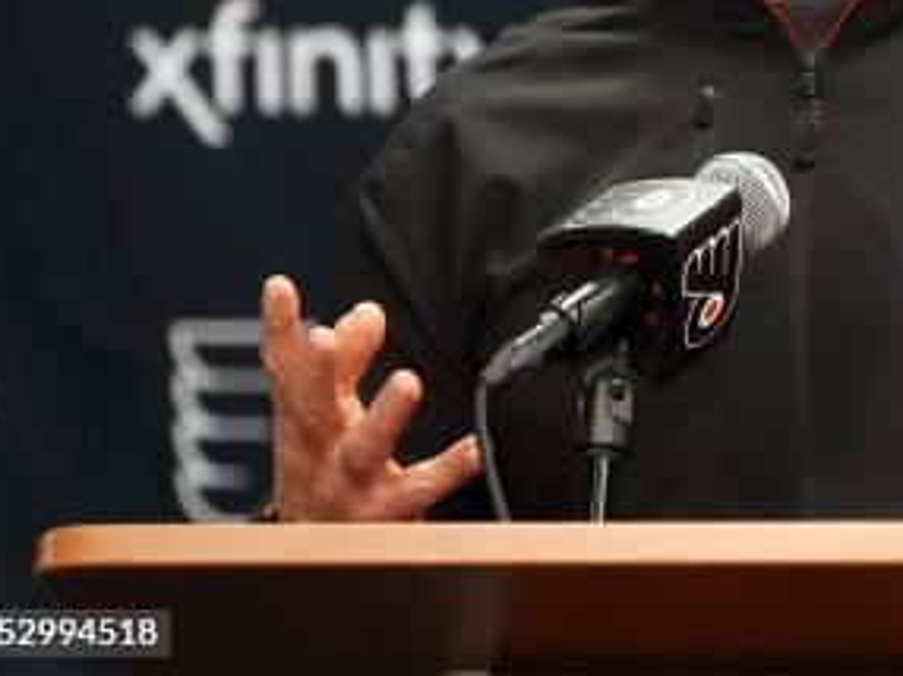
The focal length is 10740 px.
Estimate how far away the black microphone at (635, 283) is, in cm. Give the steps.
Opposite edges: (480, 382), (778, 169)
True size across the view ≈ 15.3 cm
Size in pixels = √((778 − 480)² + (382 − 169)²) = 366 px
Depth = focal length × true size / size in pixels = 10740 × 15.3 / 366 = 449.0 cm
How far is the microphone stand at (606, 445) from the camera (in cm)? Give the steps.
Opposite edges: (605, 350), (604, 520)
True size across the view ≈ 7.1 cm
Size in pixels = √((605 − 604)² + (520 − 350)²) = 170 px
Depth = focal length × true size / size in pixels = 10740 × 7.1 / 170 = 448.6 cm
